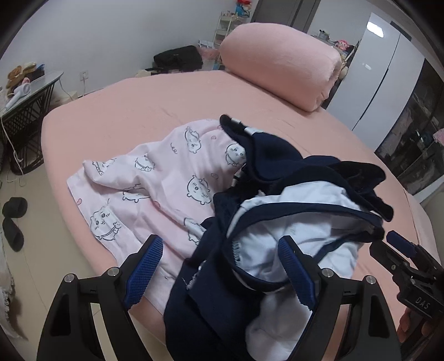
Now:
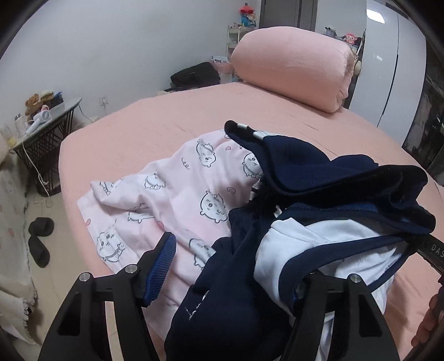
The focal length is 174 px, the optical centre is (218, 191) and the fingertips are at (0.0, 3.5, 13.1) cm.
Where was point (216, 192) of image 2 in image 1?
[201, 177]
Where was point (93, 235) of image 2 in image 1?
[85, 214]
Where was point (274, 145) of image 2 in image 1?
[260, 141]
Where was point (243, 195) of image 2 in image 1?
[225, 181]
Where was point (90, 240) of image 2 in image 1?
[82, 220]
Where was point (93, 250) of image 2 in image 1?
[86, 230]
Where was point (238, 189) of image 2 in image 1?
[220, 175]
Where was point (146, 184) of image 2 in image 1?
[137, 165]
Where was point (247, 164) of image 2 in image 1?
[229, 153]
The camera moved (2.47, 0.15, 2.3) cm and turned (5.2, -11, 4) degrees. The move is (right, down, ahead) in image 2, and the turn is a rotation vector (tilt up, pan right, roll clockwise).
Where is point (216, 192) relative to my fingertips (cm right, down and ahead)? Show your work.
In image 1: (201, 177)
Lens distortion: small
Corrected for the turn = (201, 177) rotated by (-5.2, 11, -4) degrees = (234, 193)
Disparity in x = 234 − 216 = 18 px
Pixels from centre = 234 − 218 = 16 px
Depth = (focal length × move right − pixels from centre × move ahead) ÷ disparity = (174 × 2.47 − 16 × 2.3) ÷ 18 = (429.78 − 36.8) ÷ 18 = 392.98 ÷ 18 = 21.8 cm
Right of the camera = (x − centre x) × depth ÷ focal length = (216 − 218) × 21.8 ÷ 174 = -0.3 cm
Down from the camera = (y − centre y) × depth ÷ focal length = (192 − 191) × 21.8 ÷ 174 = 0.1 cm
Offset = (right, down, depth) − fingertips = (-0.3, 0.1, 21.8) − (0.0, 3.5, 13.1) = (-0.3, -3.4, 8.7) cm
Between the fingers? no
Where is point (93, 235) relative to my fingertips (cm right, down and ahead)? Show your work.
In image 1: (85, 214)
Lens distortion: large, but it mostly cancels out here
Corrected for the turn = (85, 214) rotated by (-5.2, 11, -4) degrees = (132, 234)
Disparity in x = 132 − 93 = 39 px
Pixels from centre = 132 − 218 = -86 px
Depth = (focal length × move right − pixels from centre × move ahead) ÷ disparity = (174 × 2.47 − (-86) × 2.3) ÷ 39 = (429.78 − (-197.8)) ÷ 39 = 627.58 ÷ 39 = 16.1 cm
Right of the camera ≈ -14.8 cm
Down from the camera ≈ 5.1 cm
Offset = (right, down, depth) − fingertips = (-14.8, 5.1, 16.1) − (0.0, 3.5, 13.1) = (-14.8, 1.6, 3.0) cm
Between the fingers? no
